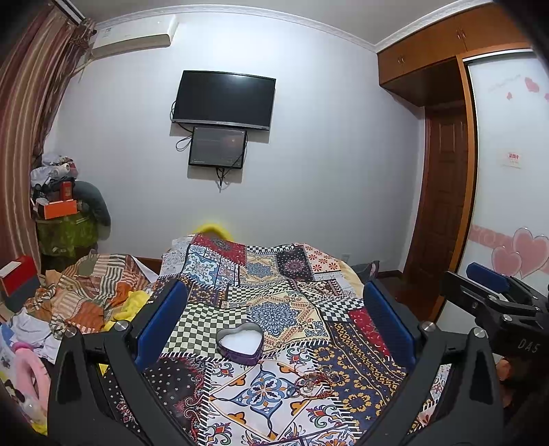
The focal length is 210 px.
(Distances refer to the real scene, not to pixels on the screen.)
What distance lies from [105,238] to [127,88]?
1.293 meters

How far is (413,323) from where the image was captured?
0.228 feet

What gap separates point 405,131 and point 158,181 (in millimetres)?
2421

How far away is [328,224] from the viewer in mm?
1822

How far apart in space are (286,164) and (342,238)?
2.831 feet

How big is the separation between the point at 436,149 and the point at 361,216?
1.161 metres

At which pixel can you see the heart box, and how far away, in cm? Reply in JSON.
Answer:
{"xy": [240, 343], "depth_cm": 37.5}

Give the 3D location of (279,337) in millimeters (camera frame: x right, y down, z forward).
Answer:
(9, 261, 420)

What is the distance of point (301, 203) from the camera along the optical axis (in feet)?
5.654

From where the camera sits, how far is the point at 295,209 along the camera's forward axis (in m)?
1.722

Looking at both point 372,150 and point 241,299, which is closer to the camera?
point 241,299

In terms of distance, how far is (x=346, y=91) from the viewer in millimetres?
1586

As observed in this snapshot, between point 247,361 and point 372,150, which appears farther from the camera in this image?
point 372,150

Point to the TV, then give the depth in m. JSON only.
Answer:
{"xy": [224, 100], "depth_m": 1.338}

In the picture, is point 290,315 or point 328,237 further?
point 328,237

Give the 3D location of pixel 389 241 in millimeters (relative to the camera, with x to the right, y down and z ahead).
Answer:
(1239, 226, 2048)

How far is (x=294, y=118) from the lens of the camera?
155.2 cm

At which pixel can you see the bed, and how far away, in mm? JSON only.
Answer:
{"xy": [275, 309], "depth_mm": 518}

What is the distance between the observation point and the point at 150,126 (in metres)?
1.307

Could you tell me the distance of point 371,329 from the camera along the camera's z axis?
1.437 feet
